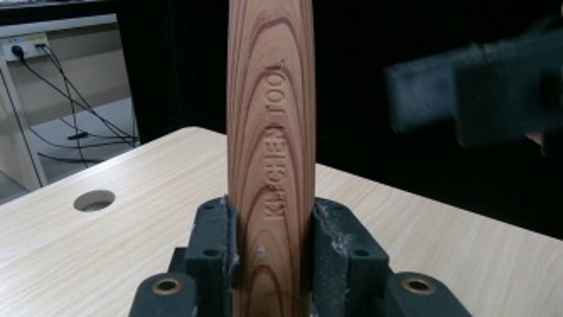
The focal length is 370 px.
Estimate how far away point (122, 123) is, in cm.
207.1
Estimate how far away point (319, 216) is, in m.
0.091
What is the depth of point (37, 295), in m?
0.320
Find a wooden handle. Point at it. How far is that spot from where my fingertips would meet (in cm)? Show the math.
Where the fingertips would meet: at (272, 226), depth: about 11.4 cm
Wooden handle: at (272, 58), depth: about 8.0 cm
Ahead = object depth - fingertip depth = 8.0 - 11.4 = -3.4 cm
Right of the fingertips: about -0.3 cm
Down from the fingertips: about -3.9 cm
Total distance = sqrt(ahead^2 + right^2 + down^2) = sqrt((-3.4)^2 + (-0.3)^2 + (-3.9)^2) = 5.2 cm
